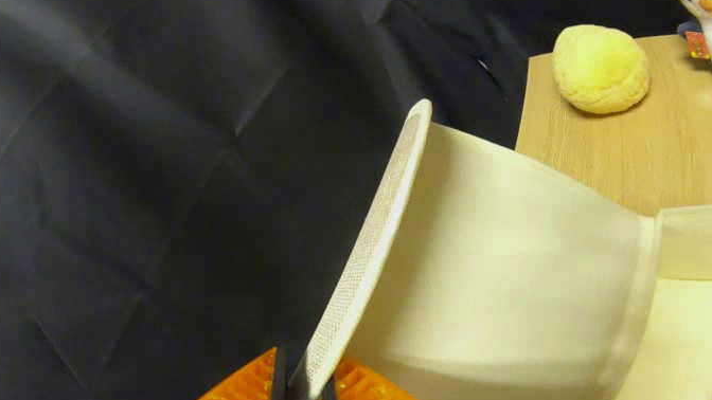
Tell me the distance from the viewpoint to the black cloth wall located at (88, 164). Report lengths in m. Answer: Looks like 0.470 meters.
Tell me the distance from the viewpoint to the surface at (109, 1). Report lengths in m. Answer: Looks like 0.462 meters.
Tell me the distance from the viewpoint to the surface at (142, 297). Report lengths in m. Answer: Looks like 0.516 meters.
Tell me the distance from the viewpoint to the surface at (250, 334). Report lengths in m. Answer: Looks like 0.629 meters.
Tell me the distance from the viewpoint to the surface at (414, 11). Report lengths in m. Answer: Looks like 0.778 meters.
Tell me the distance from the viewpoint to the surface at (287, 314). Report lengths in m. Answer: Looks like 0.677 meters.
